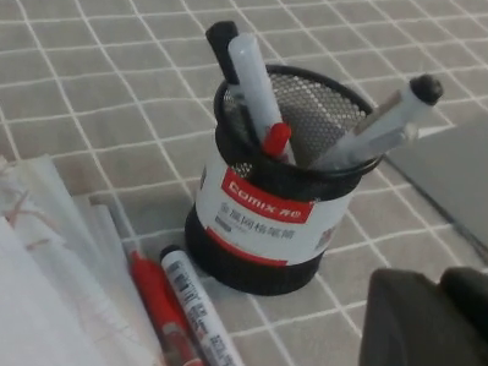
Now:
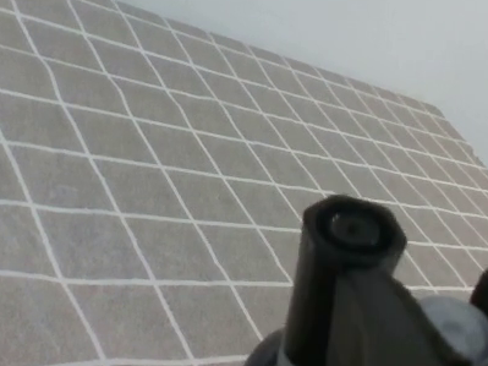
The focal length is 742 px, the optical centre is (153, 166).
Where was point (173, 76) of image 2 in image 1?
out of view
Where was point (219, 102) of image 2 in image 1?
out of view
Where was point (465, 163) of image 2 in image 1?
out of view
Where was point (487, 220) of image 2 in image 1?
out of view
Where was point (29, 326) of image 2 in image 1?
[180, 119]
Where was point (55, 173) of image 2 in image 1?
[187, 45]
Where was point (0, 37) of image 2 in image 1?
out of view
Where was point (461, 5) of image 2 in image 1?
out of view
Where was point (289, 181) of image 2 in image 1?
[357, 15]
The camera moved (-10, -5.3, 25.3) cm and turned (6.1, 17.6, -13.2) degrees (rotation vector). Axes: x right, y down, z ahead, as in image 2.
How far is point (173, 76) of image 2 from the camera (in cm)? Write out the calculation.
Match in image 1: out of view, so can't triangulate
Estimated depth ≈ 51.6 cm
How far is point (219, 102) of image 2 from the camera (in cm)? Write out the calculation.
Match in image 1: out of view, so can't triangulate
Estimated depth ≈ 52.6 cm
